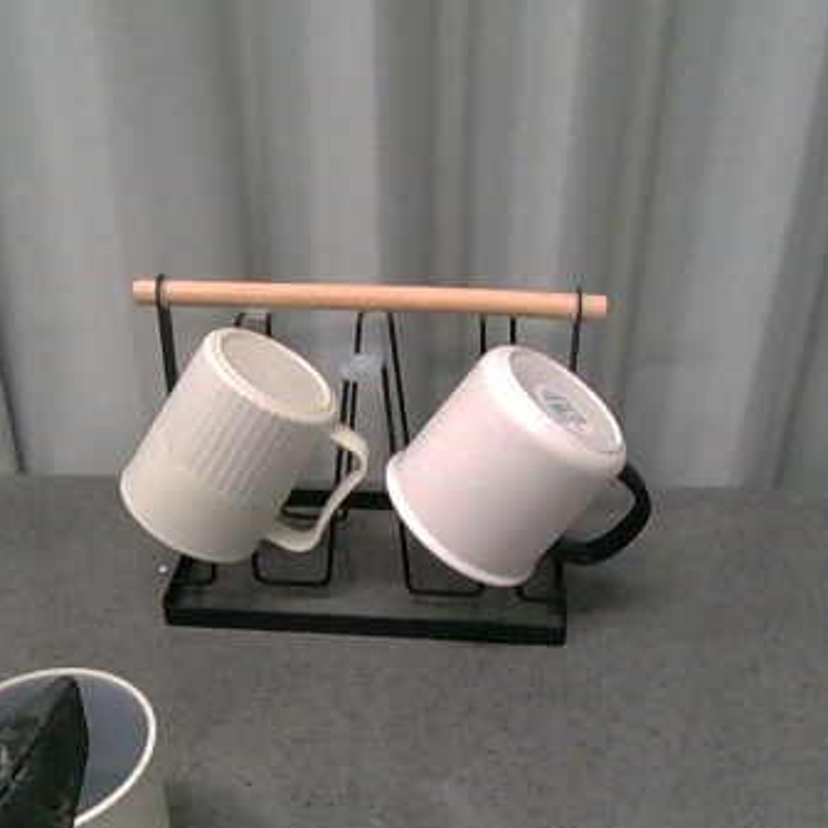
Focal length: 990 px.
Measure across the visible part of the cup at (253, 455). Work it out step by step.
True size ~ 11.6 cm
Endpoints: (191, 555), (310, 364)
Size in the image = sqrt((310 - 191)**2 + (555 - 364)**2) = 225 px
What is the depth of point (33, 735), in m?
0.086
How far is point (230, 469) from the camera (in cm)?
47.4
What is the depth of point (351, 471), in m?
0.535
